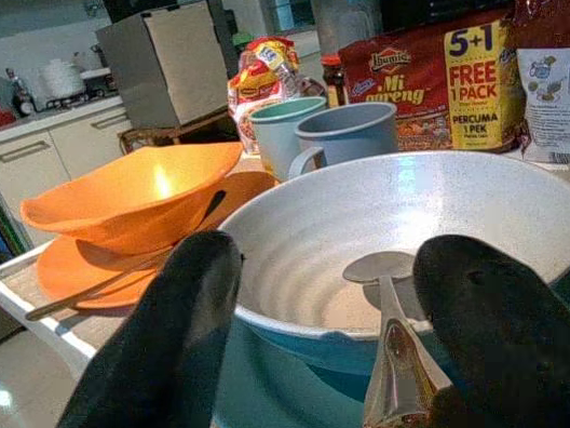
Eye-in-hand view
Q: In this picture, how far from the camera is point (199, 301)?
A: 2.9 in
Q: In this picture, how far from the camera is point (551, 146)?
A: 13.9 in
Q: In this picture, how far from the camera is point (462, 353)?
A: 3.1 in
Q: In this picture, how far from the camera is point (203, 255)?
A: 3.4 in
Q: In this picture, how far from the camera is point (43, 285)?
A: 13.5 in
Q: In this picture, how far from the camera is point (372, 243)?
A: 9.6 in
